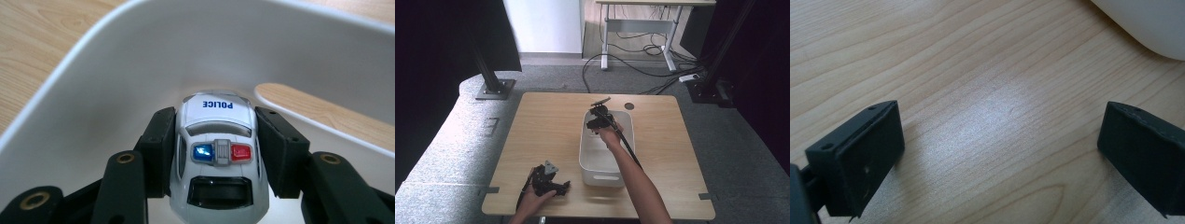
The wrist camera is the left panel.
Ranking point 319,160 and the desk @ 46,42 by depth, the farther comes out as the desk @ 46,42.
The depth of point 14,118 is 217 mm.
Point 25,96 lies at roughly 223 mm from the camera.
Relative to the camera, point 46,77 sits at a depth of 228 mm.
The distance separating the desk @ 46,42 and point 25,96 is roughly 70 mm.
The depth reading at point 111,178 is 61 mm.
